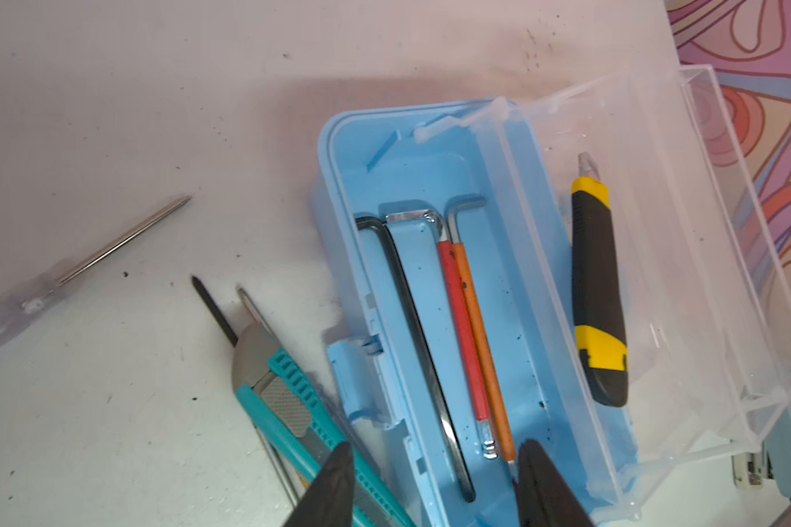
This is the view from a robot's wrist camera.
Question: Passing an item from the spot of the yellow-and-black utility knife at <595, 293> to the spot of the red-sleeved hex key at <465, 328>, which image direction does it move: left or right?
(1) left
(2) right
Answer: 1

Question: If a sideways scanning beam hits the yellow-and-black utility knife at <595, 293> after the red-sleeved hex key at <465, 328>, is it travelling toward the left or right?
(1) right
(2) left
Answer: 1

